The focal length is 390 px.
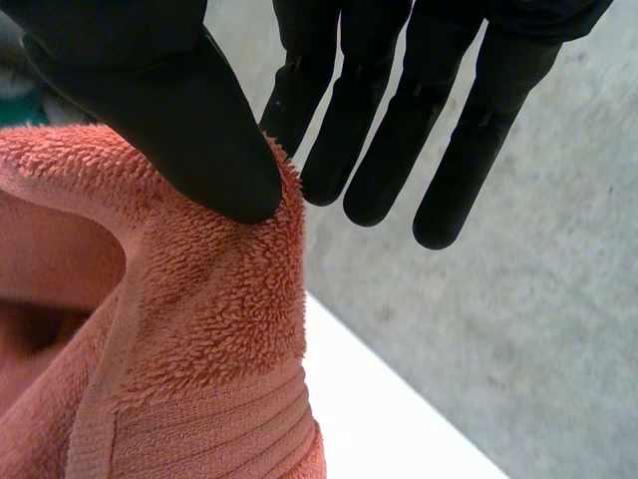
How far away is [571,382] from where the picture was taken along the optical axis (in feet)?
1.968

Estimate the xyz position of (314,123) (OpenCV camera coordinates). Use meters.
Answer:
(-0.002, -0.214, 0.746)

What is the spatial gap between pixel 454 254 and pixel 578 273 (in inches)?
7.15

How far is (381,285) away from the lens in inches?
28.01

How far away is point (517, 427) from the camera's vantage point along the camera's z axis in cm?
63.3

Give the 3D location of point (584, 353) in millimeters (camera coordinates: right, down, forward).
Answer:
(409, 179, 591)

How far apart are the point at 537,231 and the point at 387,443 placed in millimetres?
389

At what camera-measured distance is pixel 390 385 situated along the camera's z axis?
65.8 centimetres

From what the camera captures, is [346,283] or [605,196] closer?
[605,196]

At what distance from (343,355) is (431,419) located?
182 mm

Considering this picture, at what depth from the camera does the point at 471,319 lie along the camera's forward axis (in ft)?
2.144

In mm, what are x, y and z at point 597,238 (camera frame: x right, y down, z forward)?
(418, 3, 577)

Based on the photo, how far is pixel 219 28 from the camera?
82.2cm

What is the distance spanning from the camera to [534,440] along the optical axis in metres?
0.624

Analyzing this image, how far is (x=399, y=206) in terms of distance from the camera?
2.269 feet

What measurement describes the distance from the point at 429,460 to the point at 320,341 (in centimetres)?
22.7

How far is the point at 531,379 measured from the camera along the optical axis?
2.040ft

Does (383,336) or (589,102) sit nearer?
(589,102)

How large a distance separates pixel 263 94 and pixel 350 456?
651mm

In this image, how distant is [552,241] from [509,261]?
6.8 centimetres
